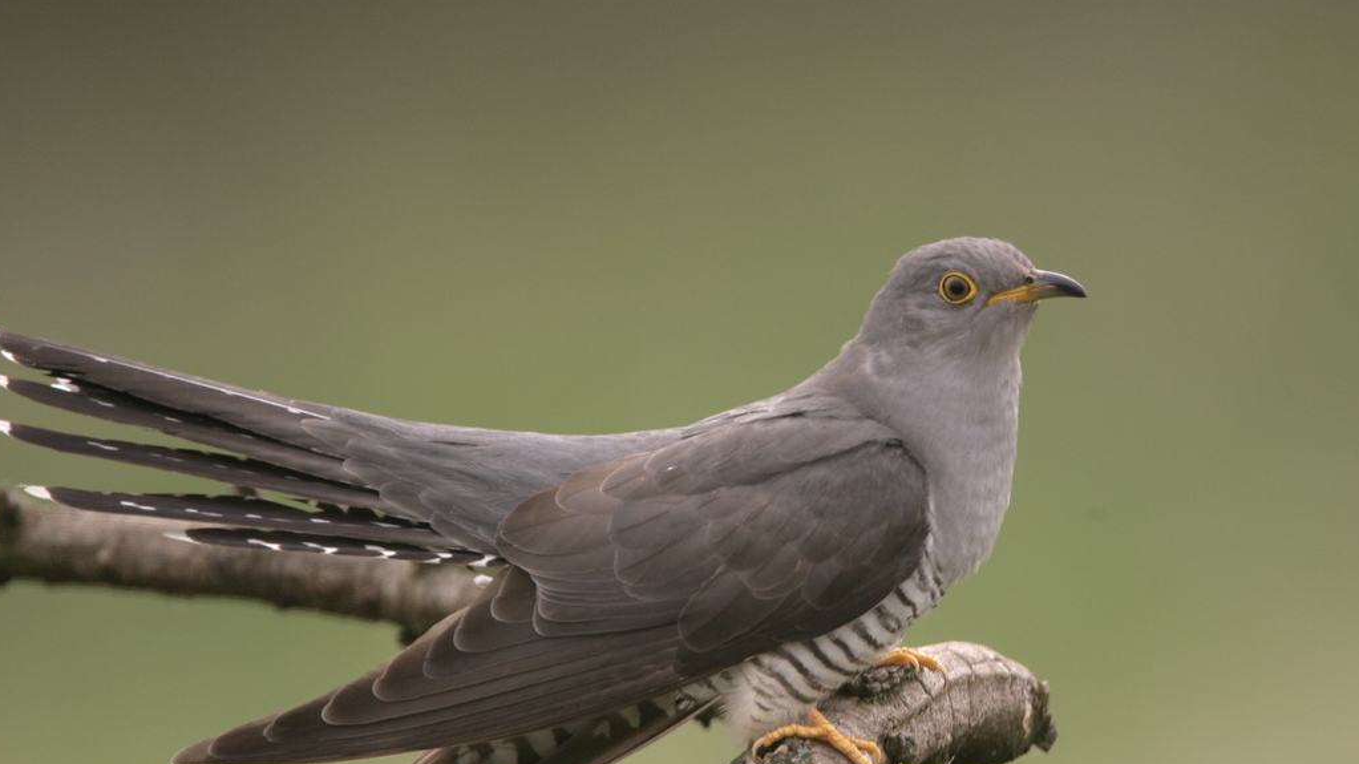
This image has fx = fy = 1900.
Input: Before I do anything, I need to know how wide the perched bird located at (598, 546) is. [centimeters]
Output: 9.0 cm
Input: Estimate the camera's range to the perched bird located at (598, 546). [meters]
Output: 0.529 m
